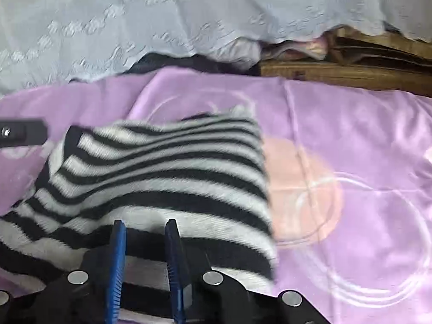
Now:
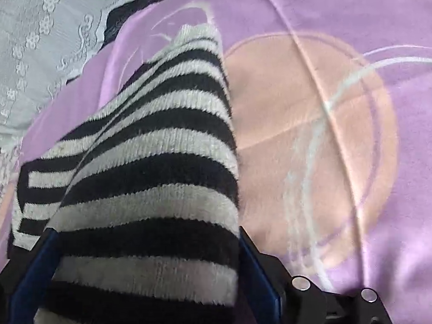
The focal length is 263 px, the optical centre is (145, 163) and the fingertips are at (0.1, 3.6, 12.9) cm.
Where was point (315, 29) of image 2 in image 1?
[312, 150]
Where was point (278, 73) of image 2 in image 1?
[286, 161]
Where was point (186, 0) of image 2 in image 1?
[235, 88]
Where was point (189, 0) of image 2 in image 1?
[238, 89]
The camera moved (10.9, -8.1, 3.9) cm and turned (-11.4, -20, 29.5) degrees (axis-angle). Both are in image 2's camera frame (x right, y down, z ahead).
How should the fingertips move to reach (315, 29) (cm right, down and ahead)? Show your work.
Match in image 1: (312, 150)
Lens distortion: too large to triangulate
Depth ≈ 11.8 cm
Right of the camera ≈ 10.2 cm
Down from the camera ≈ -8.0 cm
From the fingertips = (right, down, depth) - fingertips = (10.2, -8.0, 11.8) - (0.1, 3.6, 12.9) = (10.1, -11.6, -1.1) cm
Between the fingers? no
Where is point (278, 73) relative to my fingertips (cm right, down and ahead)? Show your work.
Match in image 1: (286, 161)
Lens distortion: too large to triangulate
Depth ≈ 13.2 cm
Right of the camera ≈ 7.7 cm
Down from the camera ≈ -5.2 cm
From the fingertips = (right, down, depth) - fingertips = (7.7, -5.2, 13.2) - (0.1, 3.6, 12.9) = (7.6, -8.8, 0.3) cm
Between the fingers? no
